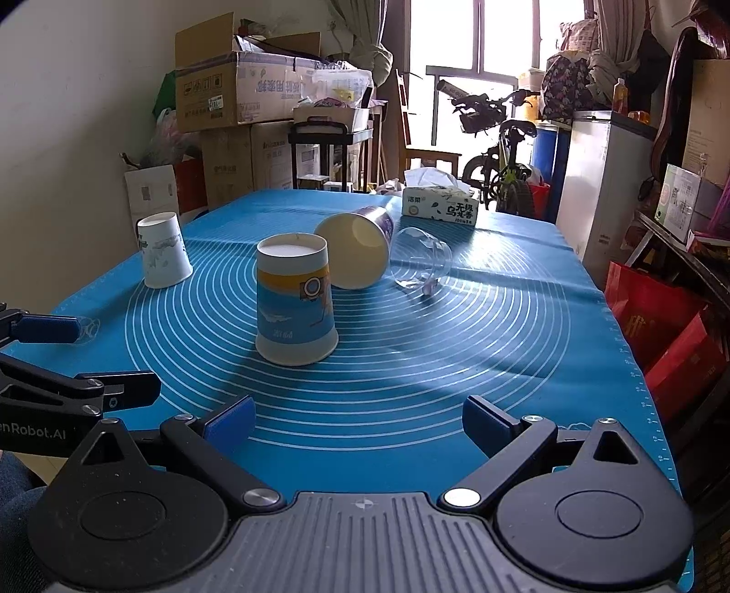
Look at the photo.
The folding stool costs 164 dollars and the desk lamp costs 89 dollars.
How distant is the white patterned paper cup @ (163, 252) from the white freezer @ (602, 183)?
About 1.486 m.
Can you tell if the point at (546, 137) is closer to the camera than the white freezer @ (602, 183)? Write 1 for yes and 0 for no.
0
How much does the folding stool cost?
The folding stool costs 164 dollars.
Is it the case that the tissue box @ (440, 206) is closer to the camera than the white patterned paper cup @ (163, 252)? Write 1 for yes and 0 for no.
0
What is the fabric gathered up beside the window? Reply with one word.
Curtain
nearer the camera? the point at (307, 397) or the purple paper cup @ (358, 247)
The point at (307, 397).
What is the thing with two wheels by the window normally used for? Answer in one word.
Riding
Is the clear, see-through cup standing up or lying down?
The clear cup is lying on its side.
